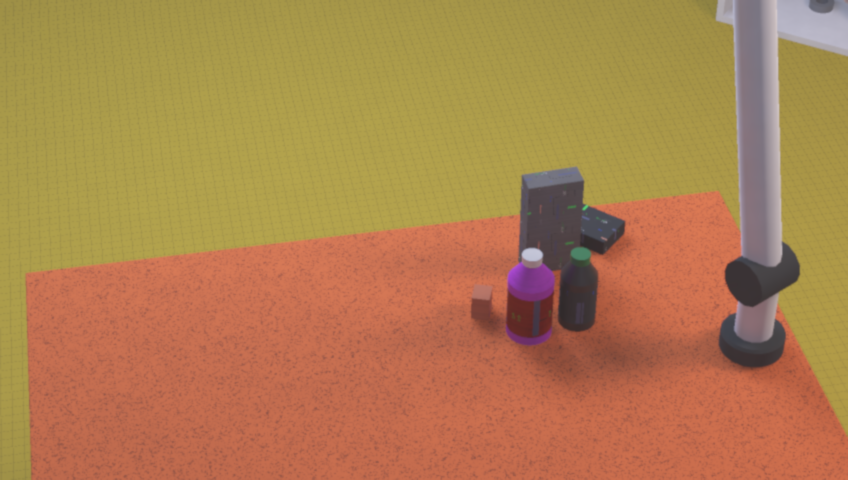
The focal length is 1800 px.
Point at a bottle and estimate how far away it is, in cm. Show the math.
Position in the image: (530, 300)
Endpoints: (507, 295), (553, 297)
Size in the image = sqrt((553 - 507)^2 + (297 - 295)^2) = 46 px
Actual size ≈ 6.8 cm
Depth = focal length * actual size / size in the image = 1800 * 6.8 / 46 = 266.1 cm
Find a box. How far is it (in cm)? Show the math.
Position in the image: (600, 230)
Endpoints: (581, 224), (618, 239)
Size in the image = sqrt((618 - 581)^2 + (239 - 224)^2) = 40 px
Actual size ≈ 6.4 cm
Depth = focal length * actual size / size in the image = 1800 * 6.4 / 40 = 288.0 cm
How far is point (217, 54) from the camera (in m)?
4.513
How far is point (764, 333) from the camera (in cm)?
265.6
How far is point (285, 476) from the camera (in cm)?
250.2
